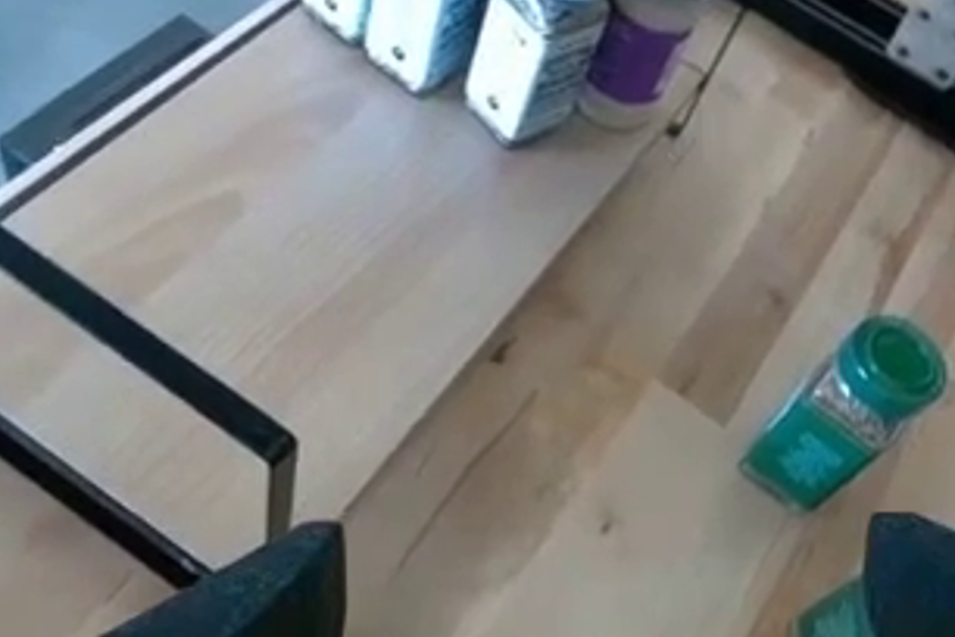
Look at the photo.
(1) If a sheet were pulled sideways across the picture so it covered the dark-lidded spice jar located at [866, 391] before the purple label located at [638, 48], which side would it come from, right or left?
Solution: right
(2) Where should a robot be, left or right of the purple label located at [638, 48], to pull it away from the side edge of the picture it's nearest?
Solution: left
